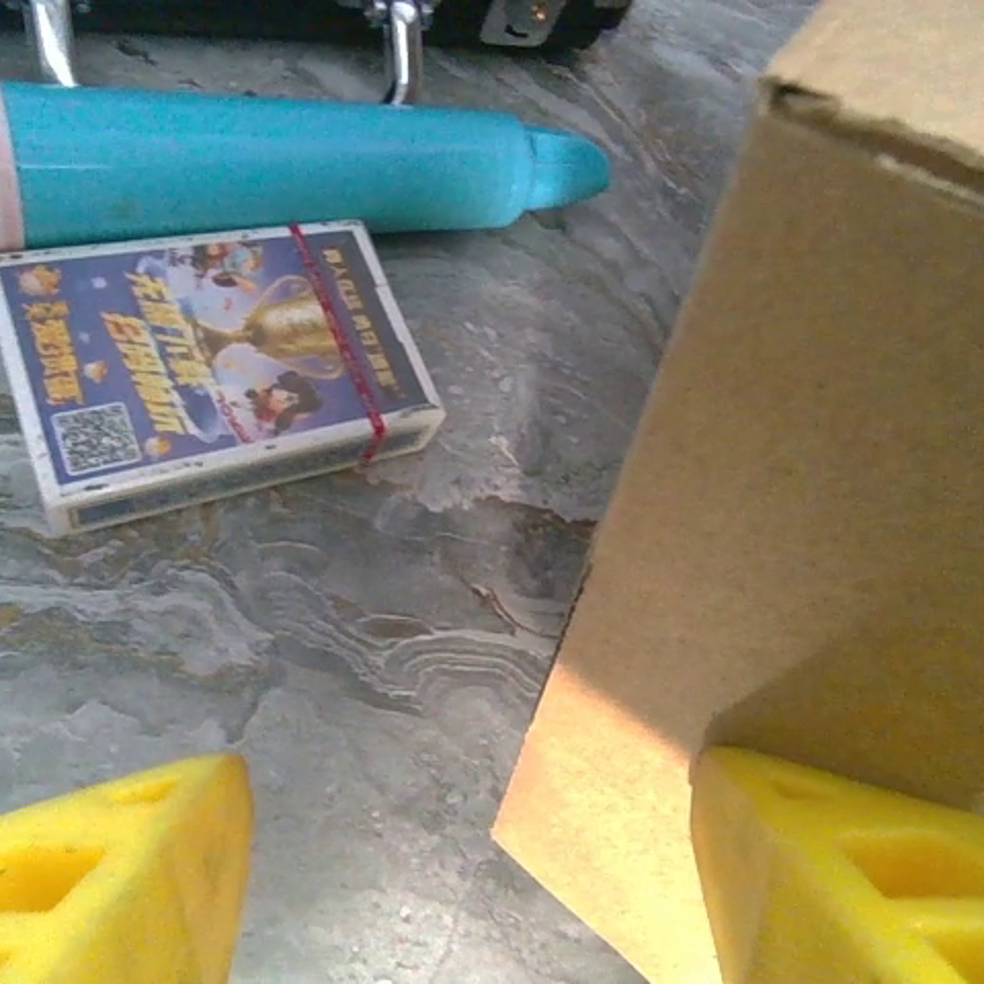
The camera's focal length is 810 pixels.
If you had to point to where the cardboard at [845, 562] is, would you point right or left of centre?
Right.
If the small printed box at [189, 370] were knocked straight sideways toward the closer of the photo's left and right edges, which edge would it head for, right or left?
Left.
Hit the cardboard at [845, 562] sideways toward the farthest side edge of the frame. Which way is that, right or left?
Left.
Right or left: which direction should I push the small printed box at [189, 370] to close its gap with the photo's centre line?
Right.
